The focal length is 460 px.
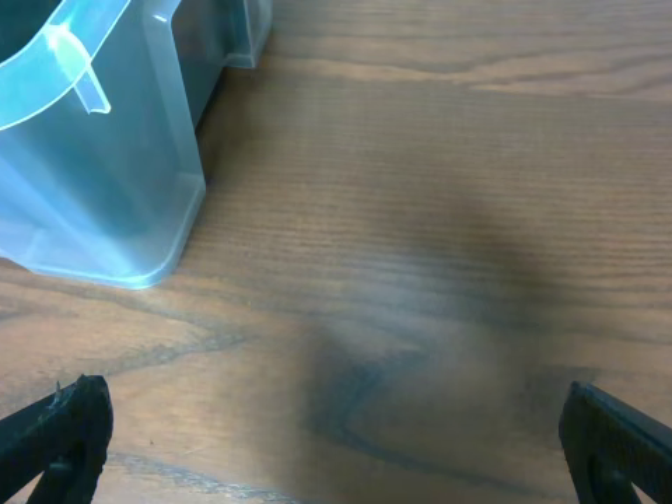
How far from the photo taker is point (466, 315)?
8.53 inches

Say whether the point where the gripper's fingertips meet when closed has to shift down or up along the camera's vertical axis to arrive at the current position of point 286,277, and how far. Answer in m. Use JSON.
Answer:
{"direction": "up", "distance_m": 0.022}

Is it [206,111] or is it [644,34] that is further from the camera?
[644,34]

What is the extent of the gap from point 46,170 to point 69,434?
0.313 ft

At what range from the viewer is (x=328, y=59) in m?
0.310

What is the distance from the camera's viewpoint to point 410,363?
206 millimetres

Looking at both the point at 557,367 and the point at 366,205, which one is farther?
the point at 366,205

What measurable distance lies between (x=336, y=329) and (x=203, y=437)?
7.4cm

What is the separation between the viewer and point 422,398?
19.8cm

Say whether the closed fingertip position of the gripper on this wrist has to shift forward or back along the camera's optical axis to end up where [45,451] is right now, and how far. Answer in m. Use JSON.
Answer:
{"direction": "back", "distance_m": 0.021}

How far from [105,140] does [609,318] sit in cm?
23.1

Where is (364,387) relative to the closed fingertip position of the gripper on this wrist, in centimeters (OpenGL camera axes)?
(1.3, -2.5, -10.6)

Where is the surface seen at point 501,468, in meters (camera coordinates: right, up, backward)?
(0.067, -0.088, -0.184)

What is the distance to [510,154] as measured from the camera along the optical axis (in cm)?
26.6

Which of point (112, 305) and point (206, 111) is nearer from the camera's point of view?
point (112, 305)

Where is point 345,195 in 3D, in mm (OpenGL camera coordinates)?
(5, 31, -252)

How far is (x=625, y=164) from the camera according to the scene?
0.262m

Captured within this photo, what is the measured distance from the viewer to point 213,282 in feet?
0.744

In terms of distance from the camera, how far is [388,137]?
10.75 inches

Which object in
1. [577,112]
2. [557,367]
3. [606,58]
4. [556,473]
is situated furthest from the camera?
[606,58]

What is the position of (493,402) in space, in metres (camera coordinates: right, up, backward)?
(0.068, -0.065, -0.197)

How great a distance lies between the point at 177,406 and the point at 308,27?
26.9 centimetres

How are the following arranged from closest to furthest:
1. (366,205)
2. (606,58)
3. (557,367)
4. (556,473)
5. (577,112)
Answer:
(556,473), (557,367), (366,205), (577,112), (606,58)

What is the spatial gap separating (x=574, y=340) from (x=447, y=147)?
12.7cm

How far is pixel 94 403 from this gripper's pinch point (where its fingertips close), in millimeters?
48

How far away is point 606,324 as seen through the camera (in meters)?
0.214

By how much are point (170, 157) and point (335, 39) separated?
0.163 meters
